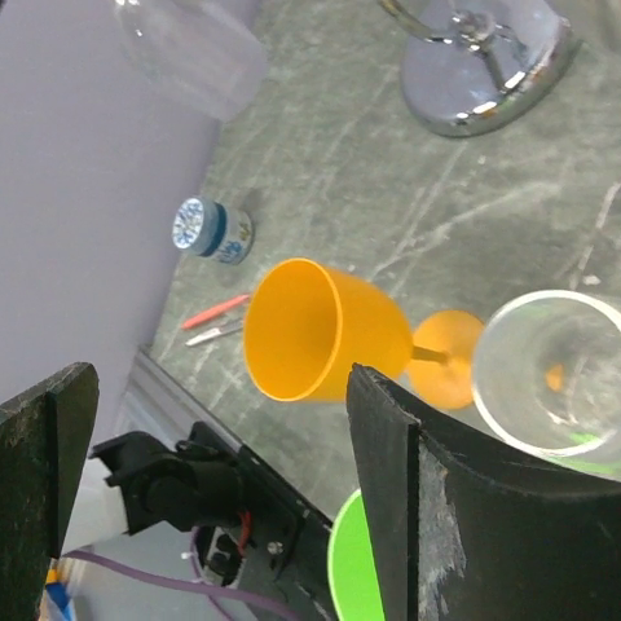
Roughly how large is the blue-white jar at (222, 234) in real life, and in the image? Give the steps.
Real span ≈ 9.3 cm
Edge pixels: (174, 218), (252, 244)
Span in pixels = √((252 - 174)² + (244 - 218)²) = 82 px
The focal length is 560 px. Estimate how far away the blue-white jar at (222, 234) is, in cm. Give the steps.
Depth = focal length × real span / span in pixels = 560 × 9.3 / 82 = 63.5 cm
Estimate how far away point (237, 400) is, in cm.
61.9
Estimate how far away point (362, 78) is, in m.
0.55
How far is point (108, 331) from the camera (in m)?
0.78
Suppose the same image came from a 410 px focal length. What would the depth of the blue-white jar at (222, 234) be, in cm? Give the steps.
Depth = focal length × real span / span in pixels = 410 × 9.3 / 82 = 46.5 cm
